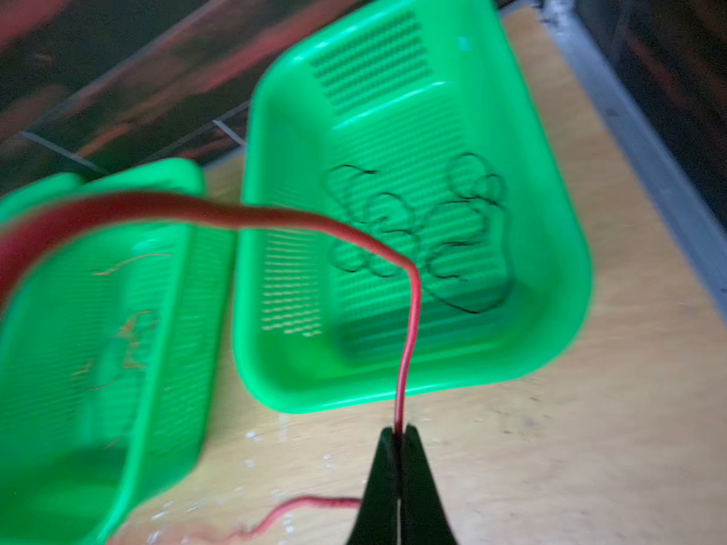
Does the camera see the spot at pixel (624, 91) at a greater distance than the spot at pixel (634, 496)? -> yes
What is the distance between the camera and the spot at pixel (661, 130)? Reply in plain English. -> Close to 10.5 inches.
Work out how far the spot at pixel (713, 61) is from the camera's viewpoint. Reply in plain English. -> It's about 8.1 inches away.
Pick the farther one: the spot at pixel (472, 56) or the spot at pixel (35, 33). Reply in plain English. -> My answer is the spot at pixel (35, 33).
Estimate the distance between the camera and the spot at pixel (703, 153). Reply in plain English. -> That's 9.1 inches.
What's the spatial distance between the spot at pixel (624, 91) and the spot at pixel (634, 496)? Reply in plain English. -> Approximately 14.0 inches.
